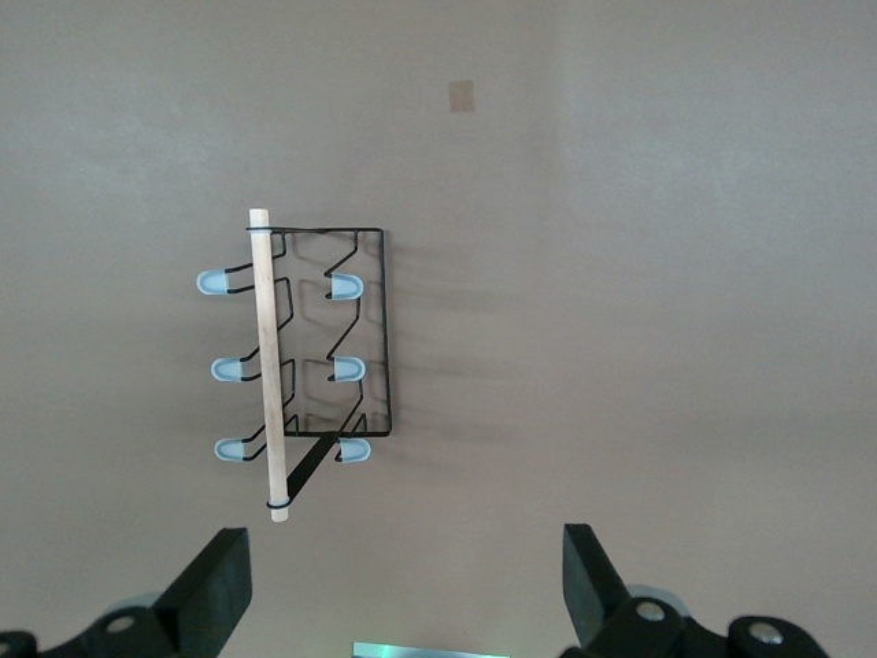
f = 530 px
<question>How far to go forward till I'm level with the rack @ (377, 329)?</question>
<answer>416 millimeters</answer>
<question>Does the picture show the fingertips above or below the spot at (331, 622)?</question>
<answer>above</answer>
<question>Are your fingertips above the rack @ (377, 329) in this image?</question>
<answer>no</answer>
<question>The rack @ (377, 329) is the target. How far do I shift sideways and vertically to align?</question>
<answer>61 millimeters left and 32 millimeters up</answer>
